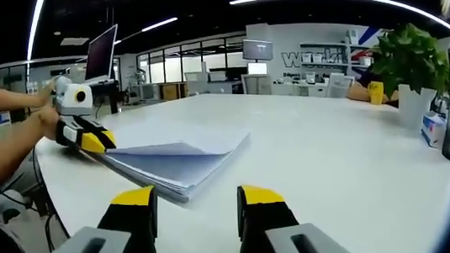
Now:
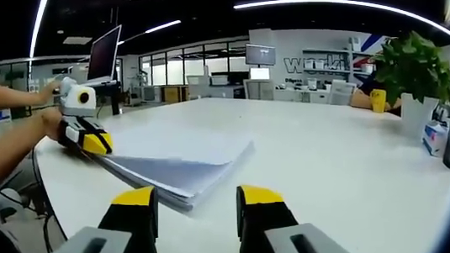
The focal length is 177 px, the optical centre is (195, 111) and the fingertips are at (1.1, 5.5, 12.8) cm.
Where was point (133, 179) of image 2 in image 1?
[132, 175]
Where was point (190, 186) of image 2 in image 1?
[187, 178]
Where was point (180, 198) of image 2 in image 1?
[176, 190]
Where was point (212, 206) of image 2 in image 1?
[209, 197]
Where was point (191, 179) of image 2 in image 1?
[188, 172]
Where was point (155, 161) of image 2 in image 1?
[153, 156]
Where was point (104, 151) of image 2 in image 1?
[103, 149]
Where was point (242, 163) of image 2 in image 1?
[239, 155]
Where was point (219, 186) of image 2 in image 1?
[216, 178]
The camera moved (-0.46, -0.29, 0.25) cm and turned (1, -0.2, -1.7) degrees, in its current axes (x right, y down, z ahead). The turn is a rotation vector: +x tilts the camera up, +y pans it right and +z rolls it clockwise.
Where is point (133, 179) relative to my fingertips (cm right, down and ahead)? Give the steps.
In image 1: (132, 175)
Lens distortion: too large to triangulate
Depth ~ 21.9 cm
Right of the camera ~ -8.6 cm
Down from the camera ~ 9.3 cm
From the fingertips = (right, down, depth) - fingertips = (-8.6, 9.3, 21.9) - (1.1, 5.5, 12.8) = (-9.7, 3.8, 9.1) cm
If I closed now, would that point be between the fingertips? no
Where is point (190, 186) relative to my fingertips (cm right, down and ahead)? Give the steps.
In image 1: (187, 178)
Lens distortion: small
Corrected for the turn = (187, 178) rotated by (-1, 0.2, 1.7) degrees = (186, 181)
Parallax in y = 181 - 186 = -5 px, too small to triangulate
Depth ~ 18.5 cm
Right of the camera ~ -0.6 cm
Down from the camera ~ 8.3 cm
From the fingertips = (right, down, depth) - fingertips = (-0.6, 8.3, 18.5) - (1.1, 5.5, 12.8) = (-1.7, 2.8, 5.7) cm
If I closed now, would that point be between the fingertips? no
